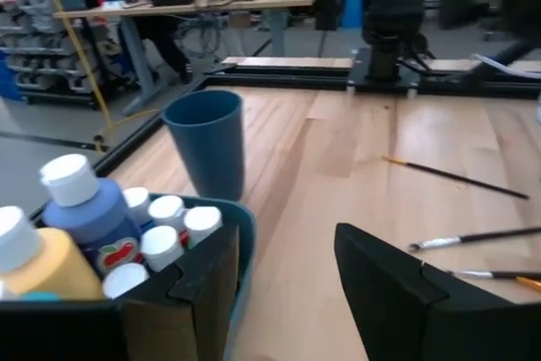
> Does the dark blue round cup lie within 50 cm of the gripper's fingertips in a direct line?
A. No
B. Yes
B. Yes
> From the viewpoint of the camera, is the white cap at (1,242) to the right or left of the dark blue round cup?
A. left
B. right
A. left
> Tell me: is the dark blue round cup closer to or farther from the camera than the white cap at (1,242)?
A. closer
B. farther
B. farther
> For the gripper to avoid the white cap at (1,242), is the correct image-space direction down or up?
A. up
B. down
A. up
